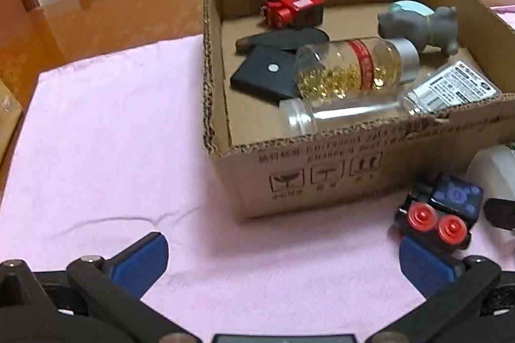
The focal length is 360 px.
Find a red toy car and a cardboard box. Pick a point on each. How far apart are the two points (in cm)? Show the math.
Red toy car: at (289, 7), depth: about 33.8 cm
Cardboard box: at (270, 173), depth: about 19.8 cm
Gap across the image: about 15.4 cm
Depth gap = 33.8 - 19.8 = 14.0 cm
Total distance = sqrt(gap across the image^2 + depth gap^2) = sqrt(15.4^2 + 14.0^2) = 20.8 cm
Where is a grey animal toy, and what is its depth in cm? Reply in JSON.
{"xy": [437, 29], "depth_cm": 28.1}
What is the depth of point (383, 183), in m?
0.234
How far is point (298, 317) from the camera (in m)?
0.197
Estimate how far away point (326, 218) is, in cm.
23.8
